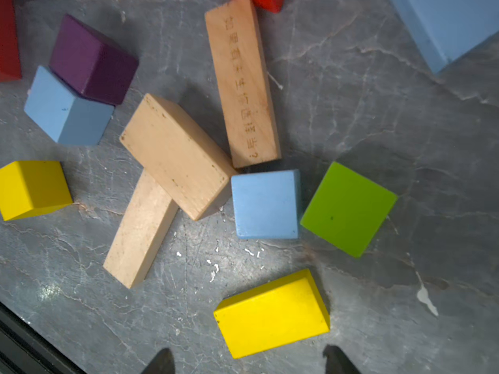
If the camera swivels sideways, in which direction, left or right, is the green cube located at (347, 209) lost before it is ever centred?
Left
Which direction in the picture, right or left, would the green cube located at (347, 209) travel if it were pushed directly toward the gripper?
Left
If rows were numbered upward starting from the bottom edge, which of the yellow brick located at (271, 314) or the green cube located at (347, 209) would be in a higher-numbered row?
The green cube
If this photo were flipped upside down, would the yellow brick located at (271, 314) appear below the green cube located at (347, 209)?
No
